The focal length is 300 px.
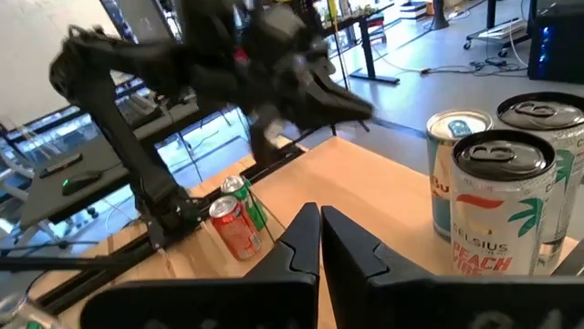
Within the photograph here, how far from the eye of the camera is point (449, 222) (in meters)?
0.290

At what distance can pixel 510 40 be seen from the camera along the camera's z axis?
2818 millimetres

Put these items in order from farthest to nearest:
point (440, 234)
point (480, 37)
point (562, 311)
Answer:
point (480, 37)
point (440, 234)
point (562, 311)

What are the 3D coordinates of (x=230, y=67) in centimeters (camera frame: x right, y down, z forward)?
(-7.2, -10.4, 31.7)

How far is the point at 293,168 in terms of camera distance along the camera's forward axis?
0.529m

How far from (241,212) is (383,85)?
9.603ft

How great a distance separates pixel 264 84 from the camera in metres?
0.310

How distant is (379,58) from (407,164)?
220.3 centimetres

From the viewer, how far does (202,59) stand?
31.5 cm

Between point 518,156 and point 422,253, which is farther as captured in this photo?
point 422,253

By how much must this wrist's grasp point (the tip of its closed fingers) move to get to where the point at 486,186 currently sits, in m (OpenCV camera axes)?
(0.101, -0.005, 0.064)

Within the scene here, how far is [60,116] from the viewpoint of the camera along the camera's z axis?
2.644m

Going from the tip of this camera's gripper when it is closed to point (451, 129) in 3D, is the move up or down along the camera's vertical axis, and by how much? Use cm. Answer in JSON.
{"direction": "up", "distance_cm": 4.8}

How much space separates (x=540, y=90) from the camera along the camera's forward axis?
7.233ft

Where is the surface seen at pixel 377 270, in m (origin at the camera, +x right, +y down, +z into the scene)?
(0.016, 0.022, 0.061)

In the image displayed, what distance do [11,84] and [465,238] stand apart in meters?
3.371

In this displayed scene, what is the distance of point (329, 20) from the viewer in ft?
8.339

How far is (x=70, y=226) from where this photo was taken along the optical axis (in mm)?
2645

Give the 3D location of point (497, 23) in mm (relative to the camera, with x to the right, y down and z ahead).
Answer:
(2182, -1535, 3198)

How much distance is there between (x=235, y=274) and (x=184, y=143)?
305.8 cm

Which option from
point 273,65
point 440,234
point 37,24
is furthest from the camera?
point 37,24

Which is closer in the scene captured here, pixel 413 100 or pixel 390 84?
pixel 413 100

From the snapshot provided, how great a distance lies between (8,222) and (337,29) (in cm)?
334.1

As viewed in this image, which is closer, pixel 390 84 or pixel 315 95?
pixel 315 95

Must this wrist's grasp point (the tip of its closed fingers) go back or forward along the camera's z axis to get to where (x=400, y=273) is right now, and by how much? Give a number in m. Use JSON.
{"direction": "back", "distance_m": 0.050}

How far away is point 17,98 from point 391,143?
3088 mm

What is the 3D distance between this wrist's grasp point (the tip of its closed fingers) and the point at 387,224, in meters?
0.278
